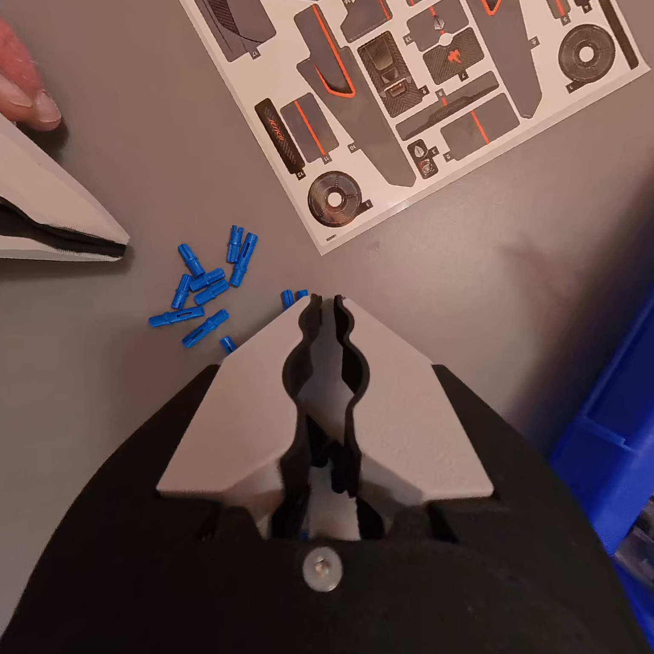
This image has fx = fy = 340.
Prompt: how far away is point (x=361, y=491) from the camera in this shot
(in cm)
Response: The camera is separated from point (x=361, y=491) by 7.4 centimeters.

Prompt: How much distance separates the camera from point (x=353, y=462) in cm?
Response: The distance from the camera to point (x=353, y=462) is 7.2 centimeters.

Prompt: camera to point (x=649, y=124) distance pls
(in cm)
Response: From where the picture was taken, point (x=649, y=124) is about 15.4 centimeters away.

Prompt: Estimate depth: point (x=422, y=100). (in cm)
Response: The estimated depth of point (x=422, y=100) from the camera is 15.2 centimeters.

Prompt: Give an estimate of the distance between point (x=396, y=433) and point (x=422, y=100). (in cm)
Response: The direct distance between point (x=396, y=433) and point (x=422, y=100) works out to 14.7 centimeters.

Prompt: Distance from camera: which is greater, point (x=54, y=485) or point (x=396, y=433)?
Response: Depth comparison of point (x=54, y=485) and point (x=396, y=433): the farther is point (x=54, y=485).

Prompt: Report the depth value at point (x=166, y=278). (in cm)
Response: Measured from the camera, point (x=166, y=278) is 15.6 centimeters away.

